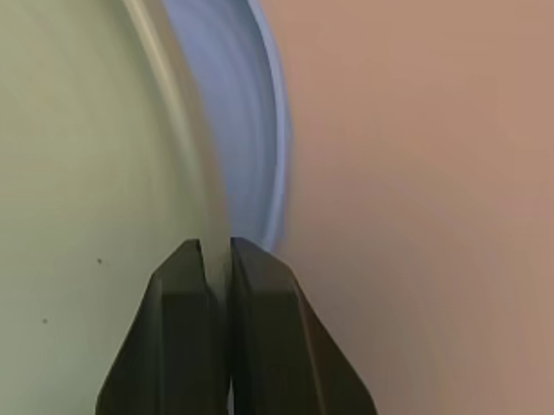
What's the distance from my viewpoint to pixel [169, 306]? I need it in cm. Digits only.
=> 9.9
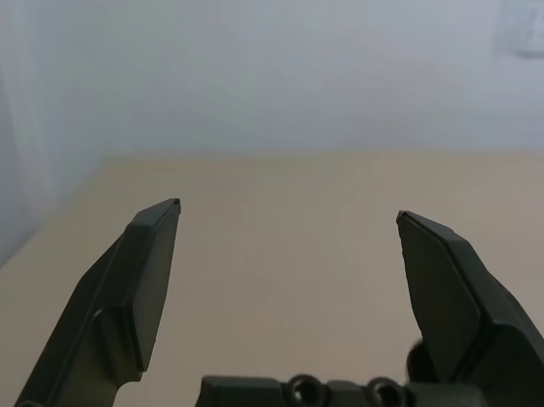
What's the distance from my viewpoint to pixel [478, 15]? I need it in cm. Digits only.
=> 99.9
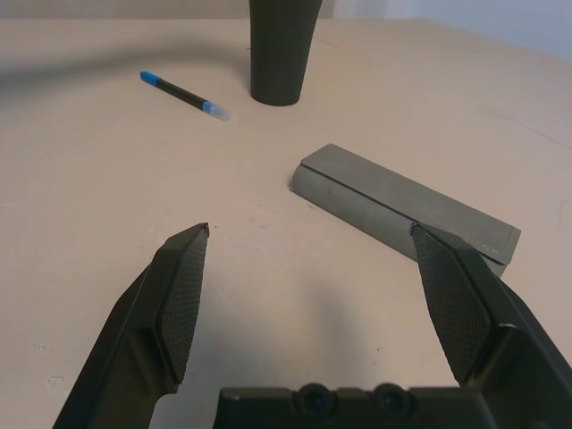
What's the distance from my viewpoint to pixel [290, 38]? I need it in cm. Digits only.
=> 36.9
